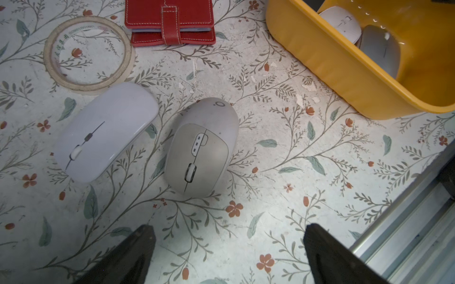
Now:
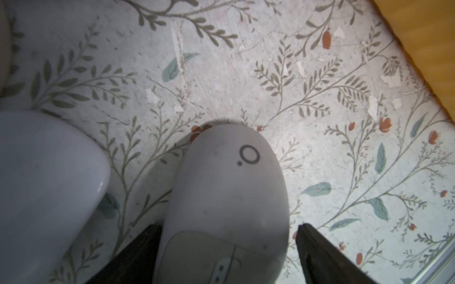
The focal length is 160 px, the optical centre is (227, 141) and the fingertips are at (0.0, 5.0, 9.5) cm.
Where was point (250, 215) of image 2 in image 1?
[215, 120]
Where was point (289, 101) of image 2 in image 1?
[247, 93]
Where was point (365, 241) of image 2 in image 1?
[309, 188]
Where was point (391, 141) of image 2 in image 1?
[316, 121]
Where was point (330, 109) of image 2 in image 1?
[271, 99]
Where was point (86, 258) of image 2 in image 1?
[136, 157]
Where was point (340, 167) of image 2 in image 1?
[281, 132]
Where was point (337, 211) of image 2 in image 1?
[283, 160]
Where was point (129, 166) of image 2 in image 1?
[165, 114]
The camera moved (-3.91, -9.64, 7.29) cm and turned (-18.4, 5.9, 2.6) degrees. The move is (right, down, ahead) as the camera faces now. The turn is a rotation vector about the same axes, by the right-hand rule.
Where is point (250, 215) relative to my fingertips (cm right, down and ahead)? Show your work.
Match in image 1: (215, 120)
Lens distortion: small
Corrected for the turn = (215, 120) rotated by (18.4, -5.9, -2.6) degrees = (194, 64)
Disparity in y = 64 − 215 = -151 px
Pixels from centre = 64 − 141 = -77 px
Depth = (focal length × move down − pixels from centre × move ahead) ÷ disparity = (160 × (-9.64) − (-77) × 7.29) ÷ (-151) = (-1542.4 − (-561.33)) ÷ (-151) = -981.07 ÷ (-151) = 6.5 cm
Right of the camera ≈ 0.9 cm
Down from the camera ≈ 2.8 cm
Offset = (right, down, depth) − fingertips = (0.9, 2.8, 6.5) − (0.0, 5.0, 9.5) = (0.9, -2.2, -3.0) cm
Would the fingertips close on that exact spot? no
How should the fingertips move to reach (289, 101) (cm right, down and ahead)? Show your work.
Match in image 1: (247, 93)
Lens distortion: small
Corrected for the turn = (247, 93) rotated by (18.4, -5.9, -2.6) degrees = (228, 29)
Disparity in y = 29 − 101 = -72 px
Pixels from centre = 29 − 141 = -112 px
Depth = (focal length × move down − pixels from centre × move ahead) ÷ disparity = (160 × (-9.64) − (-112) × 7.29) ÷ (-72) = (-1542.4 − (-816.48)) ÷ (-72) = -725.92 ÷ (-72) = 10.1 cm
Right of the camera ≈ 4.0 cm
Down from the camera ≈ -2.4 cm
Offset = (right, down, depth) − fingertips = (4.0, -2.4, 10.1) − (0.0, 5.0, 9.5) = (4.0, -7.4, 0.6) cm
Would the fingertips close on that exact spot? no
